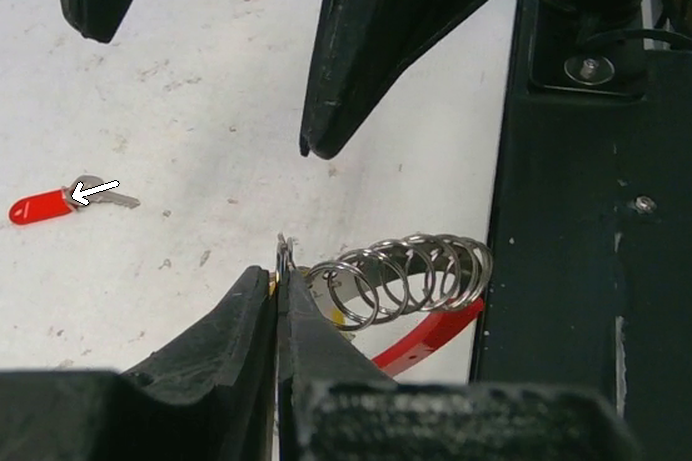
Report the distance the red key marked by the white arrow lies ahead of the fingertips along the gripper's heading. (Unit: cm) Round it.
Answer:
16cm.
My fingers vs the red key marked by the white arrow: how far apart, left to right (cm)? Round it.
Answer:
14cm to the left.
